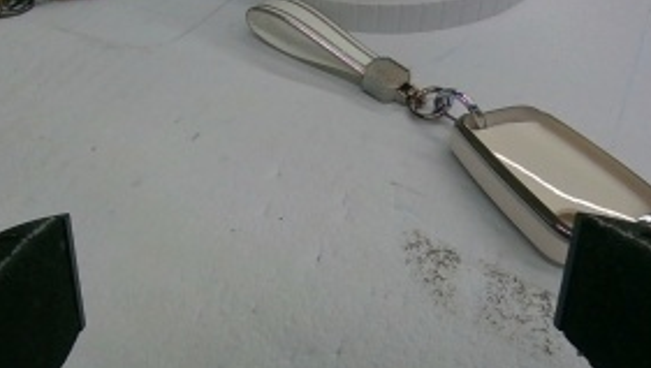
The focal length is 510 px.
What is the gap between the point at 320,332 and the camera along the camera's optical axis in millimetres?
150

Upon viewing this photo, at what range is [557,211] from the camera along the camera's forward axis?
0.546 feet

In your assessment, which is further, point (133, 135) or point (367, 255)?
point (133, 135)

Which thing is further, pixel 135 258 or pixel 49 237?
pixel 135 258

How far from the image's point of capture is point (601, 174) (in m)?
0.177

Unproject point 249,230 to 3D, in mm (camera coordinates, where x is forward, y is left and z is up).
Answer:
(176, 27, -16)

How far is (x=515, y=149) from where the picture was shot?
0.185 m

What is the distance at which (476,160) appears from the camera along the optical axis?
7.27 inches

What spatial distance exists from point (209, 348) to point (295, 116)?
0.356ft

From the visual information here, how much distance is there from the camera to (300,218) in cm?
18.0

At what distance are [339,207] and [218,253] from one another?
0.151 feet

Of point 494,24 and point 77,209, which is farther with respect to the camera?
point 494,24

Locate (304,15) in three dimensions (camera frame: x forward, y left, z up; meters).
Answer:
(0.238, 0.011, 0.078)

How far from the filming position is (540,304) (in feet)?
0.516

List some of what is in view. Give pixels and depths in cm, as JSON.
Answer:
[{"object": "silver fob", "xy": [554, 179], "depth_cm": 17.5}, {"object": "pale flat strap", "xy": [311, 33], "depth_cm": 23.4}]

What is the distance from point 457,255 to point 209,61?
152 mm

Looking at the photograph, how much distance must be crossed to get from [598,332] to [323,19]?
18.6 centimetres

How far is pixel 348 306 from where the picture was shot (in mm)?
156
